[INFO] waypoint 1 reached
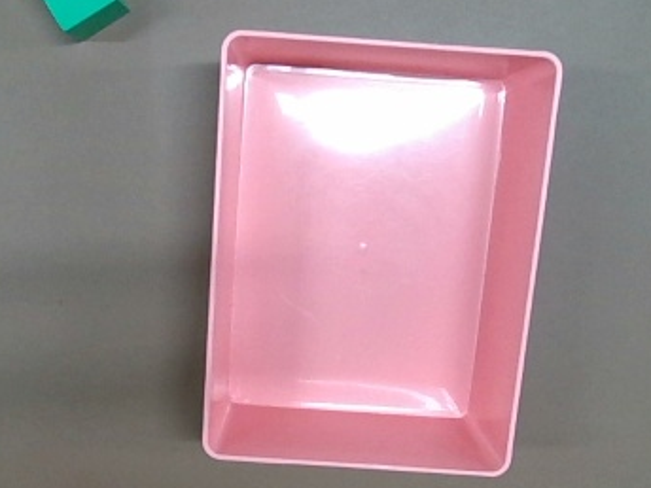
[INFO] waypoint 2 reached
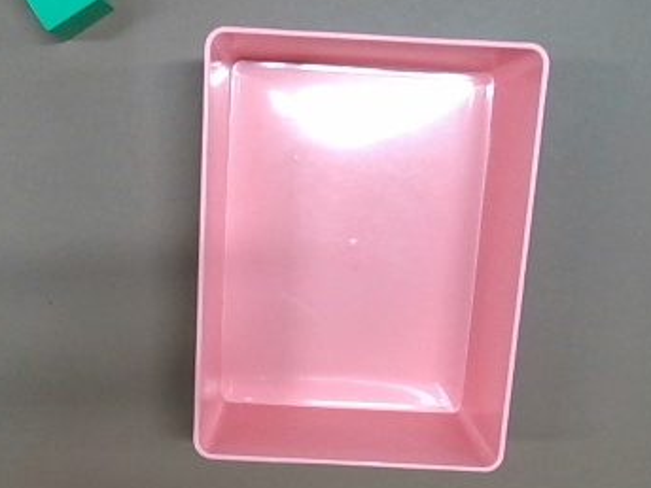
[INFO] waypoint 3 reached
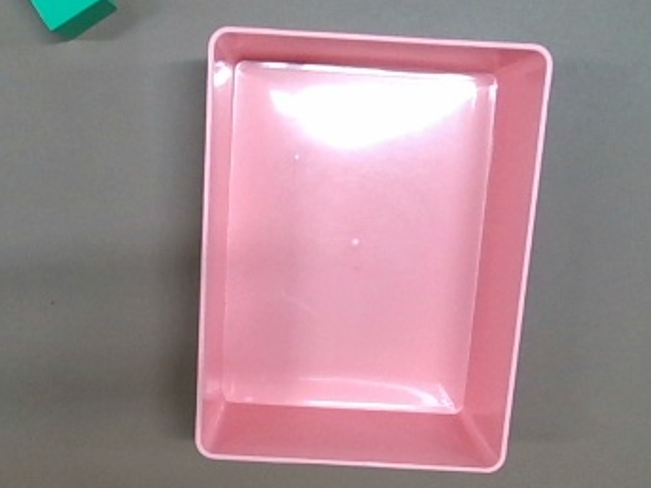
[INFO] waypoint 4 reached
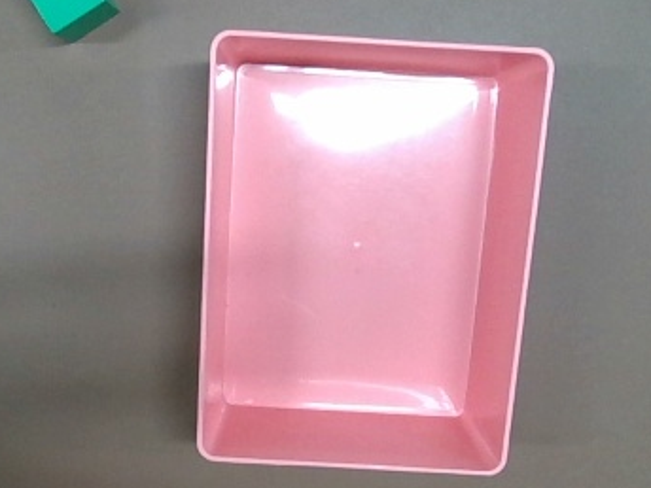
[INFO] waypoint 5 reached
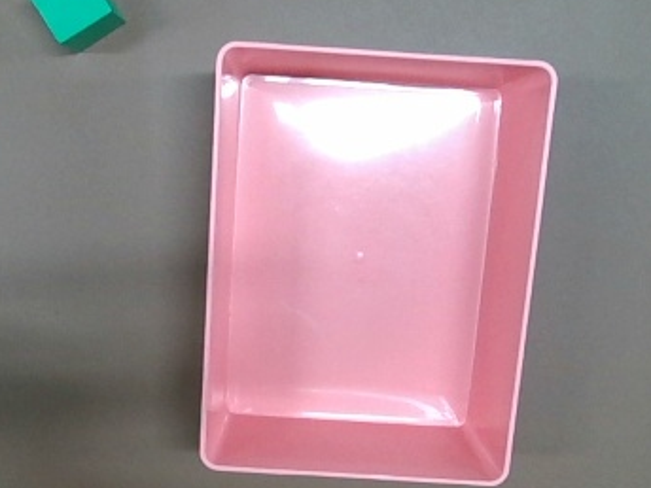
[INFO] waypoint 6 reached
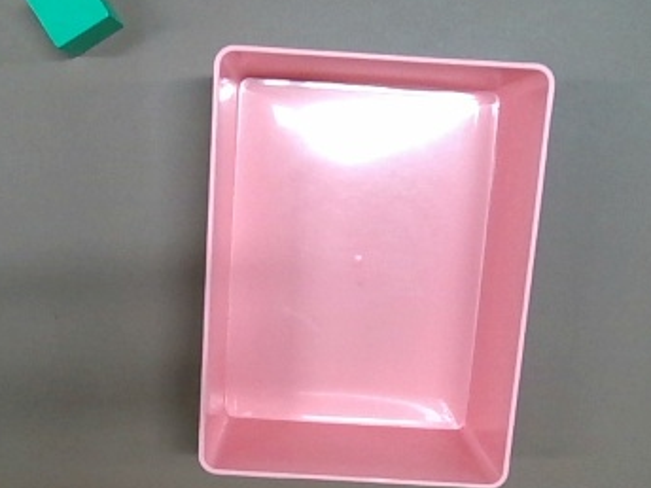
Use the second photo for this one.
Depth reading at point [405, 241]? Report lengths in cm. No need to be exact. 64
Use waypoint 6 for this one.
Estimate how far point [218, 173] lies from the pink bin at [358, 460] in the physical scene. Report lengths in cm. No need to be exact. 26
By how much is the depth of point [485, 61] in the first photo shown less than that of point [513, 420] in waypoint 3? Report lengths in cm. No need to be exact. 11
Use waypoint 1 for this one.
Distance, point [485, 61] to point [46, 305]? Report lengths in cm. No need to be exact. 42
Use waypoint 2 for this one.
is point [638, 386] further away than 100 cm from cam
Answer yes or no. no
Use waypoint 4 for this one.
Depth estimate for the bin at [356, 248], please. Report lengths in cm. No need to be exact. 64
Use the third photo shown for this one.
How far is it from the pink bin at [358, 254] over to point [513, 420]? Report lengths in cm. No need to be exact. 21
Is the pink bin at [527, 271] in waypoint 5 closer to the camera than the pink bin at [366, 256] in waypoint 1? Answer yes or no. yes
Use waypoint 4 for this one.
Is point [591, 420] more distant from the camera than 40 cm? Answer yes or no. yes
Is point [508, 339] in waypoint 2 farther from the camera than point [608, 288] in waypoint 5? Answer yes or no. no
